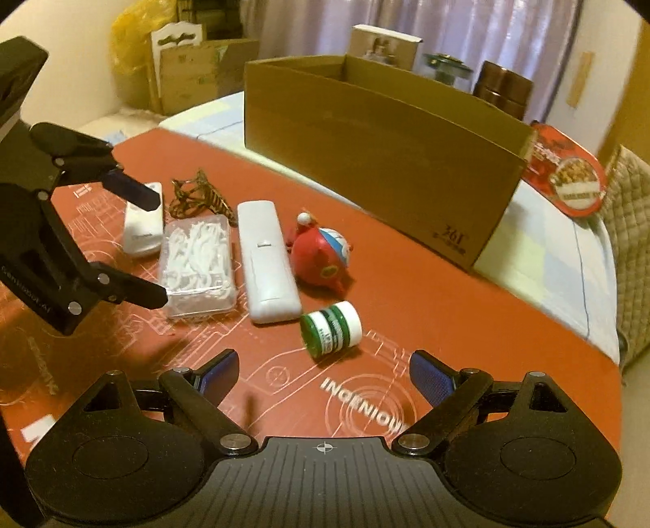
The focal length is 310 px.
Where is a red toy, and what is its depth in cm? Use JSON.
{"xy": [319, 254], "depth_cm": 21.3}
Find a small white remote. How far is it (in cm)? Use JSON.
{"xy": [271, 290], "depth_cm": 21.5}
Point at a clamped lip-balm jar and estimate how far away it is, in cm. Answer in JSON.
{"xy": [332, 329], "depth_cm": 18.7}
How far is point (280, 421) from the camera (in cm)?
17.0
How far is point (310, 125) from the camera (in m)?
0.29
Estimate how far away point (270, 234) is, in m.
0.26
